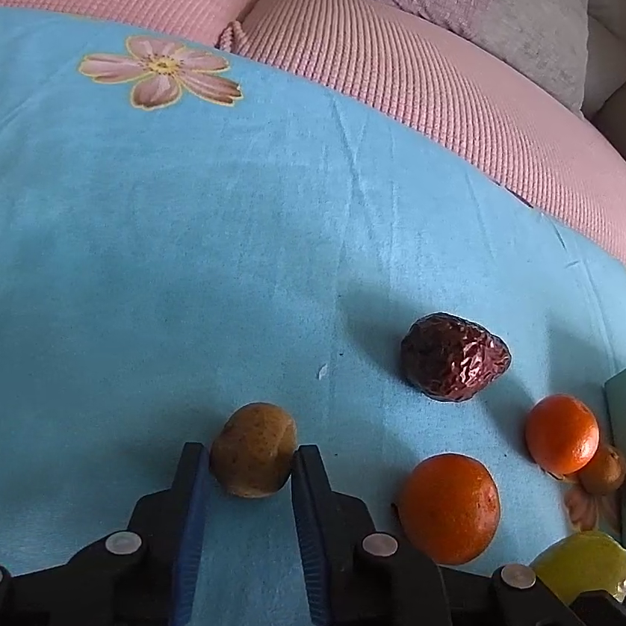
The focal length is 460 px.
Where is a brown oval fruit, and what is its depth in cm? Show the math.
Location: (252, 451)
Edge pixels: (240, 496), (265, 403)
Apparent size = √((265 − 240)² + (496 − 403)²) = 96 px
Physical size ≈ 2.6 cm
Distance from the camera = focal length × physical size ÷ apparent size = 460 × 2.6 ÷ 96 = 12.5 cm
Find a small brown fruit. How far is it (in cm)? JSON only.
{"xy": [604, 475], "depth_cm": 15.7}
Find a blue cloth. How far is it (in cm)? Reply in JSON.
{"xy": [3, 350], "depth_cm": 12.2}
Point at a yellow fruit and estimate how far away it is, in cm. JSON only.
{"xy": [588, 559], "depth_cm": 10.2}
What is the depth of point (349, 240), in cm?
19.1
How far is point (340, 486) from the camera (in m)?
0.14
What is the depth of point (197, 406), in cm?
13.5
